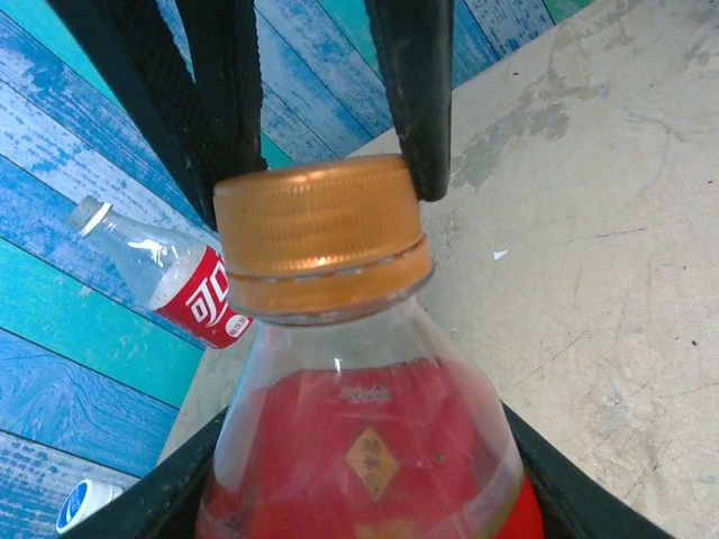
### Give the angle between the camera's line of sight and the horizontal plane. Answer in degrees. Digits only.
31

